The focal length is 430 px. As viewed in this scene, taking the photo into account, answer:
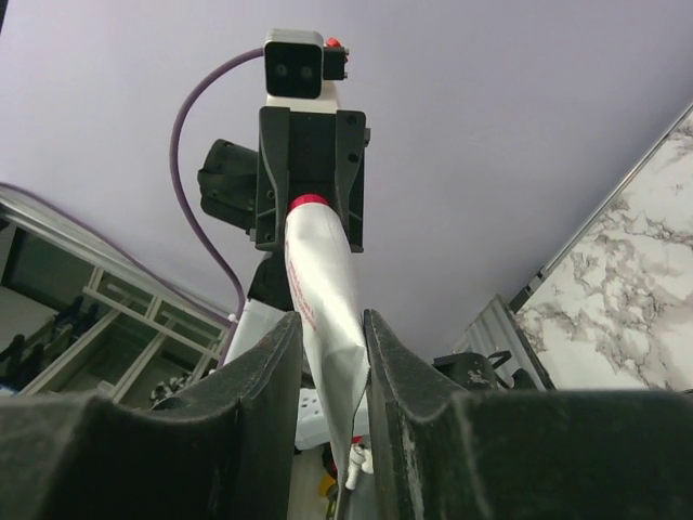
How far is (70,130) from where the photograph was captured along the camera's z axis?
676 millimetres

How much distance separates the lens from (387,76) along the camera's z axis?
63.1cm

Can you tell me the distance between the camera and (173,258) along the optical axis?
0.765 m

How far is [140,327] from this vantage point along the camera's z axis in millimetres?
2917

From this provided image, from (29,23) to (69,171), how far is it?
21.7 cm

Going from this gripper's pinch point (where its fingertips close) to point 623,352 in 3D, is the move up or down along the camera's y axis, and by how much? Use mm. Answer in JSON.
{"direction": "down", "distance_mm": 81}

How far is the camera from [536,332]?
24.62 inches

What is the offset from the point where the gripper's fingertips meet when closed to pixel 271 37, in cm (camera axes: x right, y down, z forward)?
(-4.9, -17.8, 14.7)

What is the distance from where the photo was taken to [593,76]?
609 millimetres

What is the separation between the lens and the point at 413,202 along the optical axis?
0.709 meters

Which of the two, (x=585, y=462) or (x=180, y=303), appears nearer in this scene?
(x=585, y=462)

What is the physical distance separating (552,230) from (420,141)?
0.886ft

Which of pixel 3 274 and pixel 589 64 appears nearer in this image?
pixel 589 64

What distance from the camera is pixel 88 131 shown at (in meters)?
0.675

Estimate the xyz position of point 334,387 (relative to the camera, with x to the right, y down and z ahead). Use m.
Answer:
(-0.005, 0.040, 0.138)

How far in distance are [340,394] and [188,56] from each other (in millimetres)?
639

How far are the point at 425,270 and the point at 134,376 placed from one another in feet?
8.722

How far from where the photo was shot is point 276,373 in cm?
9.6

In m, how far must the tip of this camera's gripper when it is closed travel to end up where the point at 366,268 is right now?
0.619

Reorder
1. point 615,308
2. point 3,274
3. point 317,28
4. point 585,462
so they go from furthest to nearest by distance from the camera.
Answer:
point 3,274 > point 317,28 > point 615,308 > point 585,462

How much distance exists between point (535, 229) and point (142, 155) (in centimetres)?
66.1

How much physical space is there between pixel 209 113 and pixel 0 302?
306.2cm

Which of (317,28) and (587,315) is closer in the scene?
(587,315)

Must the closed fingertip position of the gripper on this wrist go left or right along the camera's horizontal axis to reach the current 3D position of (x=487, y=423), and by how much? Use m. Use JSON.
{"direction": "right", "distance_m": 0.016}

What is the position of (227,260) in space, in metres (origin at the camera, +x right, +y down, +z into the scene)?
(-0.216, -0.004, 0.753)

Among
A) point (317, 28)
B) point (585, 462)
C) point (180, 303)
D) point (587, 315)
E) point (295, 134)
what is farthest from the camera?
point (180, 303)

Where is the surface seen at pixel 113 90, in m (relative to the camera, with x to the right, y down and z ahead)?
(-0.365, -0.266, 0.646)
